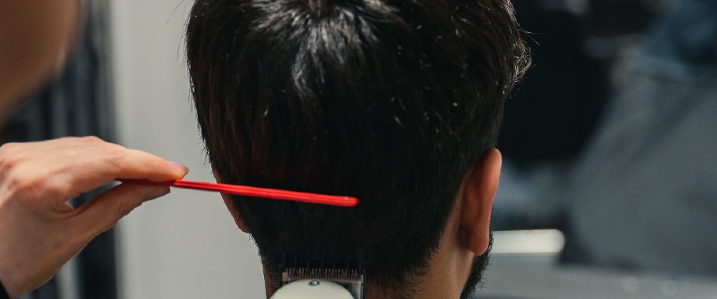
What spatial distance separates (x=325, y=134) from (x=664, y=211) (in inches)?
43.6

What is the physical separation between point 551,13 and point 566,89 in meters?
0.19

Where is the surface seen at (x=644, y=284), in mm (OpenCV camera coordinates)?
(519, 246, 1521)

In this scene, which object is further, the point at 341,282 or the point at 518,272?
the point at 518,272

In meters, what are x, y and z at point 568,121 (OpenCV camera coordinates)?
(0.46, -0.06, 1.83)

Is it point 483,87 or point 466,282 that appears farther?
point 466,282

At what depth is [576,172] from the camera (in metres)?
1.69

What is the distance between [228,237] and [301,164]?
0.72m

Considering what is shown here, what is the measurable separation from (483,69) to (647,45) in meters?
1.10

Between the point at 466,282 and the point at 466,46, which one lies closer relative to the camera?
the point at 466,46

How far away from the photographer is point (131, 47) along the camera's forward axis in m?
1.31

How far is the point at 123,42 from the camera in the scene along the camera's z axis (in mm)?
1314

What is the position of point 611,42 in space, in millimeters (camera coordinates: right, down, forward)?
(568, -239, 1890)

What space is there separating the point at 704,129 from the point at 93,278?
112cm

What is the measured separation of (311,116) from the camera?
590 millimetres

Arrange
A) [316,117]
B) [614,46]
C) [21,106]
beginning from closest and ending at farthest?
[316,117] < [21,106] < [614,46]

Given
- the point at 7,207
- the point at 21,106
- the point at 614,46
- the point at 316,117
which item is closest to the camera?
the point at 316,117

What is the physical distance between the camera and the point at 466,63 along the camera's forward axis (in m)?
0.62

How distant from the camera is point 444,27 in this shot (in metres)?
0.60

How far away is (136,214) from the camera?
1.38 metres

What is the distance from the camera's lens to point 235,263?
4.28ft

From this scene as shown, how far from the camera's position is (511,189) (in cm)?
195

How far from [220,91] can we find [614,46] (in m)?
1.44
